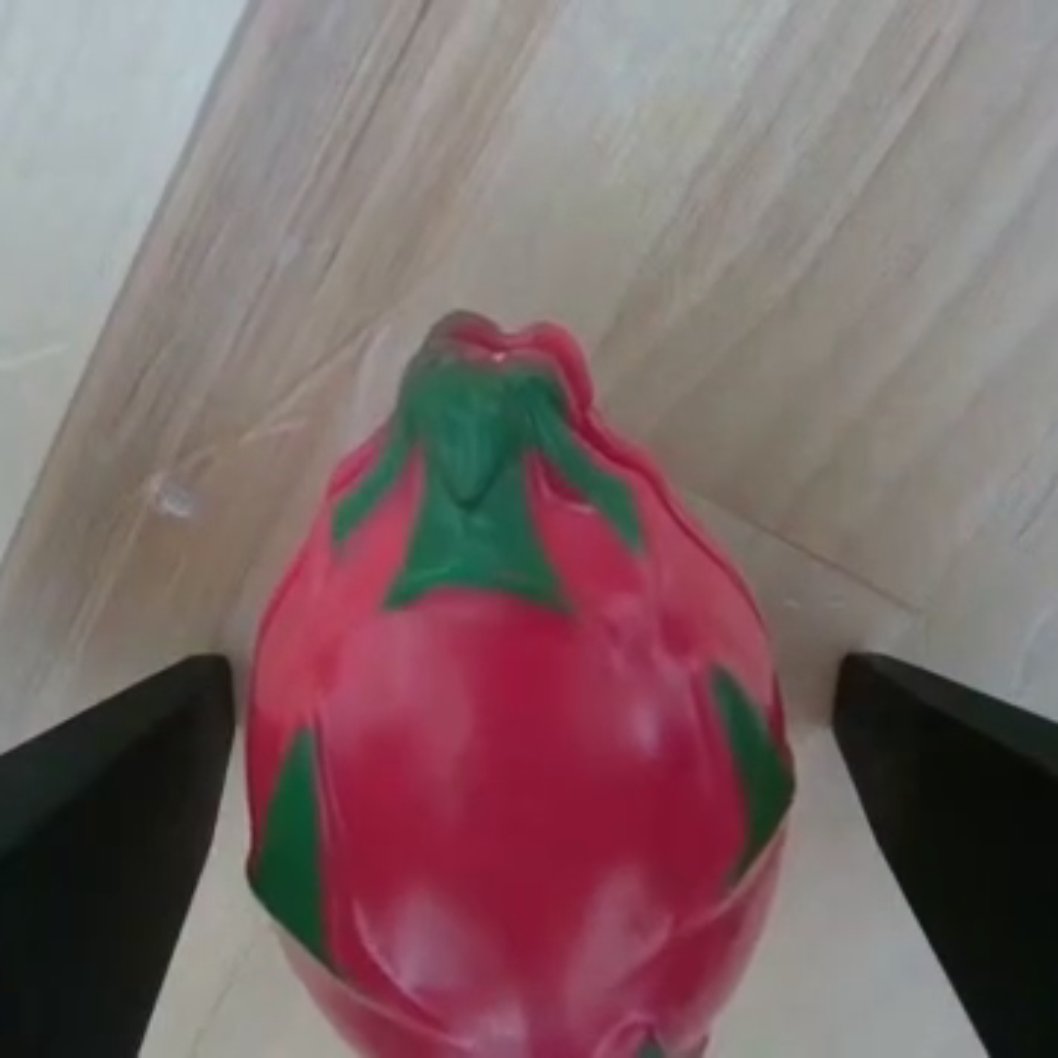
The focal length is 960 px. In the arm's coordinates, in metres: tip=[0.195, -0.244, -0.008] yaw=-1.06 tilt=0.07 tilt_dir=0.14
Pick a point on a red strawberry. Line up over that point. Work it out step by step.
Red strawberry: pixel (512, 733)
Going straight down, the gripper lands at: (545, 704)
Error right in the image ~ -0.008 m
Error up in the image ~ 0.019 m (measured parallel to the ground, though from here the point appears below the landing spot)
Image right, in the arm's axes = (cos(yaw), sin(yaw)) = (cos(-1.06), sin(-1.06)) = (0.489, -0.872)
Image up, in the arm's axes = (-sin(yaw), cos(yaw)) = (0.872, 0.489)
Move = error right * image right + error up * image up = -0.008 * (0.489, -0.872) + 0.019 * (0.872, 0.489) = (0.013, 0.016) m
New position = tip + move = (0.195, -0.244) + (0.013, 0.016) = (0.208, -0.228) m
Distance to move = sqrt(0.013**2 + 0.016**2) = 0.021 m
Already lined up (within 0.02 m)? 0.021 >= 0.02, so no
